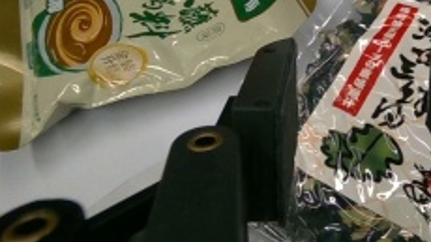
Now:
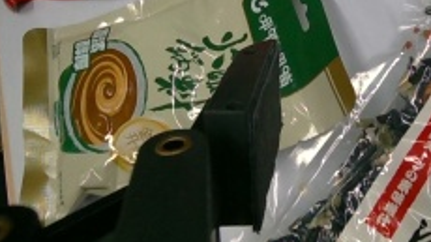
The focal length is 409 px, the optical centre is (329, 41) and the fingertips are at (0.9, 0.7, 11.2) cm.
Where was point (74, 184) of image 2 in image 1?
[49, 101]
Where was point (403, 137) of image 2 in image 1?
[361, 39]
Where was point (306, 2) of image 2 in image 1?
out of view
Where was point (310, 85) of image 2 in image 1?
[275, 3]
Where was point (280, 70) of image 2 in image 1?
out of view
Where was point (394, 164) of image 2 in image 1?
[354, 58]
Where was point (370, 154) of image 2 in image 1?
[332, 55]
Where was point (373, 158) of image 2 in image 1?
[336, 56]
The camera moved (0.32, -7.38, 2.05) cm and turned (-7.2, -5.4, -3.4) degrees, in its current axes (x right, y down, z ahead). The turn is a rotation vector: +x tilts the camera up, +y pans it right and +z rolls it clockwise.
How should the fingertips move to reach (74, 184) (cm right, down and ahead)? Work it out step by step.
Match in image 1: (49, 101)
Lens distortion: small
Corrected for the turn = (49, 101) rotated by (7.2, 5.4, 3.4) degrees = (103, 33)
Shift in y = 33 - 184 = -151 px
Pixels from centre = 33 - 41 = -8 px
Depth = (focal length * move down - pixels from centre * move ahead) / shift = (409 * (-7.38) - (-8) * 2.05) / (-151) = (-3018.42 - (-16.4)) / (-151) = -3002.02 / (-151) = 19.9 cm
Right of the camera ~ -12.6 cm
Down from the camera ~ 7.1 cm
Offset = (right, down, depth) - fingertips = (-12.6, 7.1, 19.9) - (0.9, 0.7, 11.2) = (-13.5, 6.4, 8.7) cm
Between the fingers? no
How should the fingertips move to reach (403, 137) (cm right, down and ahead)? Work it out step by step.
Match in image 1: (361, 39)
Lens distortion: small
Corrected for the turn = (361, 39) rotated by (7.2, 5.4, 3.4) degrees = (402, -10)
Shift in y = -10 - 137 = -147 px
Pixels from centre = -10 - 41 = -51 px
Depth = (focal length * move down - pixels from centre * move ahead) / shift = (409 * (-7.38) - (-51) * 2.05) / (-147) = (-3018.42 - (-104.55)) / (-147) = -2913.87 / (-147) = 19.8 cm
Right of the camera = (x - centre x) * depth / focal length = (403 - 329) * 19.8 / 409 = 3.6 cm
Down from the camera = (y - centre y) * depth / focal length = (137 - 41) * 19.8 / 409 = 4.6 cm
Offset = (right, down, depth) - fingertips = (3.6, 4.6, 19.8) - (0.9, 0.7, 11.2) = (2.7, 3.9, 8.6) cm
Between the fingers? no
